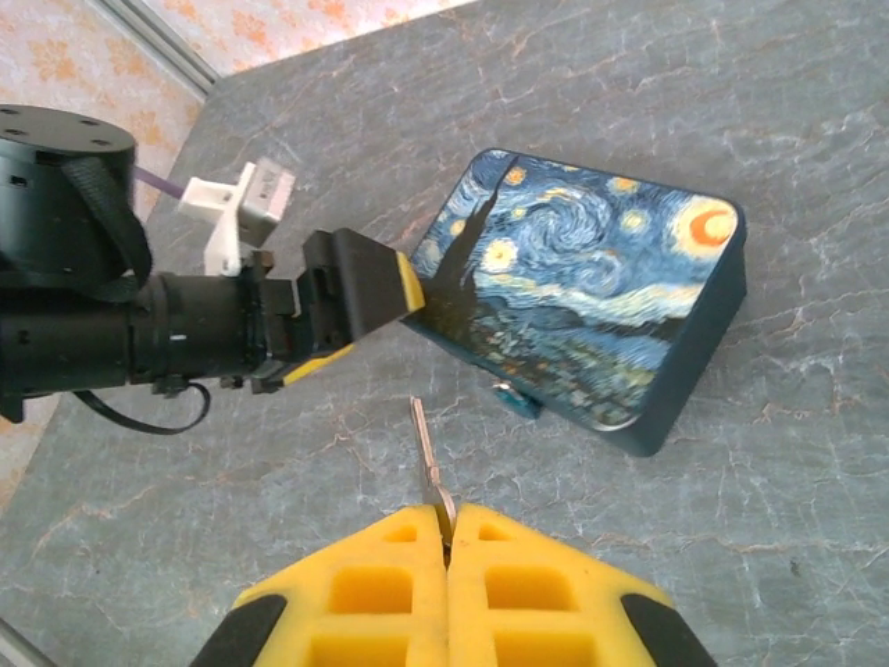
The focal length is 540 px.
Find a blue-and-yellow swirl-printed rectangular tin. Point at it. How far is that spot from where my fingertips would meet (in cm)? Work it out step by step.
Where the fingertips would meet: at (452, 533), depth ≈ 9.3 cm
Blue-and-yellow swirl-printed rectangular tin: at (597, 278), depth ≈ 28.3 cm
Forward = object depth − fingertip depth = 28.3 − 9.3 = 19.0 cm
Right of the fingertips ≈ 7.7 cm
Down from the fingertips ≈ -6.1 cm
Straight-line distance = √(forward² + right² + down²) = √(19.0² + 7.7² + (-6.1)²) = 21.4 cm
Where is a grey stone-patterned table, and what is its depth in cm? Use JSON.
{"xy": [778, 459], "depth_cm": 27.4}
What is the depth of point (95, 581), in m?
0.49
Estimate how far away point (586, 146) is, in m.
0.41
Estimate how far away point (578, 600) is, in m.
0.06
